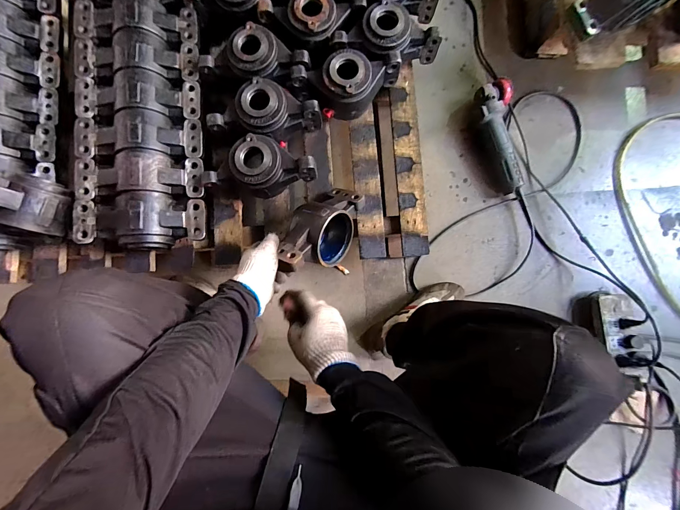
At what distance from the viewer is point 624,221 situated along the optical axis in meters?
0.709

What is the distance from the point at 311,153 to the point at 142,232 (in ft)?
1.242

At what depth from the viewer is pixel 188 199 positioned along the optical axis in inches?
24.09

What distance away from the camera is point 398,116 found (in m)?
0.674

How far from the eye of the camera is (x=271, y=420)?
39.0 cm

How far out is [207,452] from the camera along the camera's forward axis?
36.2cm

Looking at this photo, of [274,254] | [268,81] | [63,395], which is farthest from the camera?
[268,81]

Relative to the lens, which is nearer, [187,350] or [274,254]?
[187,350]

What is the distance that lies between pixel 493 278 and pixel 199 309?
0.652m

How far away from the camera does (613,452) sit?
67.6 cm

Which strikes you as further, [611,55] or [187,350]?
[611,55]

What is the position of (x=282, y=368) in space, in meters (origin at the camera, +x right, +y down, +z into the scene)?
(-0.138, 0.273, 0.729)

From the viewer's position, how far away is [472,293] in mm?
734

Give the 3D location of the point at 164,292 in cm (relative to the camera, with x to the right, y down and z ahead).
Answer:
(-22.9, 4.8, 39.5)

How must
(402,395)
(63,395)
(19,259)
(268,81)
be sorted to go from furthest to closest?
1. (19,259)
2. (268,81)
3. (402,395)
4. (63,395)

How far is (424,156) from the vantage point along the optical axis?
781mm

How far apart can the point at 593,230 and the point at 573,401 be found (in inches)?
24.79

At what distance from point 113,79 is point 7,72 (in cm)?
23.0

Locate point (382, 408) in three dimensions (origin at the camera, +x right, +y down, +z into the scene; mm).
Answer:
(51, 181, 358)

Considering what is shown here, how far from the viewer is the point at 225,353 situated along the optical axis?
377 mm

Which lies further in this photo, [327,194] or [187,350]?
[327,194]

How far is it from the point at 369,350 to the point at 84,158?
707 millimetres

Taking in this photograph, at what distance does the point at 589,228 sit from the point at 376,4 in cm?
69.6
